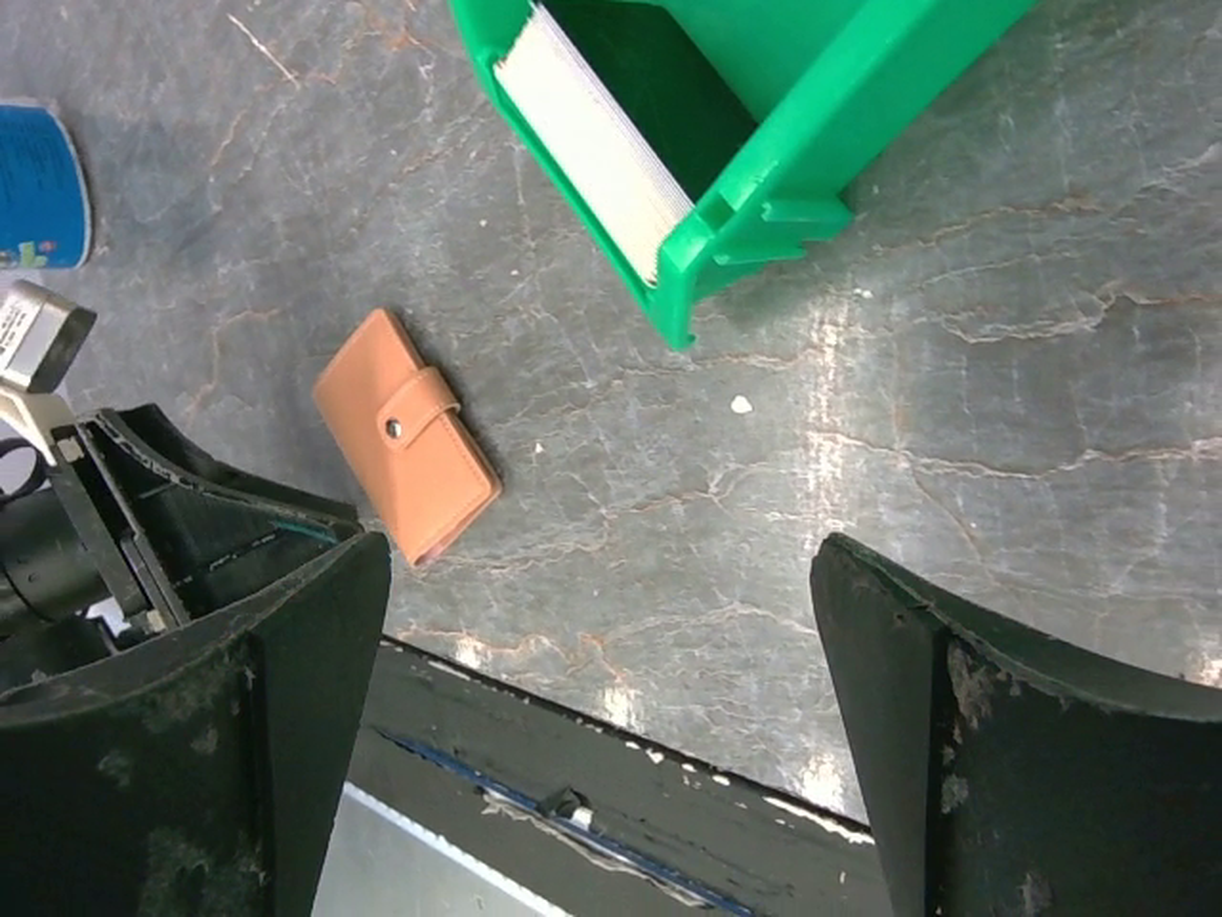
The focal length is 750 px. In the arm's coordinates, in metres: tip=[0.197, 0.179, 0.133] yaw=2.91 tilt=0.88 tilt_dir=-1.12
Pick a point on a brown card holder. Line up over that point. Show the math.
Brown card holder: at (388, 405)
Going straight down, the gripper lands at: (827, 440)
Error right in the image ≈ -0.200 m
Error up in the image ≈ -0.004 m
Image right, in the arm's axes = (cos(yaw), sin(yaw)) = (cos(2.91), sin(2.91)) = (-0.973, 0.230)
Image up, in the arm's axes = (-sin(yaw), cos(yaw)) = (-0.230, -0.973)
Move = error right × image right + error up × image up = -0.200 × (-0.973, 0.230) + (-0.004) × (-0.230, -0.973) = (0.196, -0.042) m
Goal = tip + move = (0.197, 0.179) + (0.196, -0.042) = (0.393, 0.137) m
Length of the move = √(0.196² + (-0.042)²) = 0.200 m
Lined up already (within 0.02 m)? 0.200 ≥ 0.02, so no
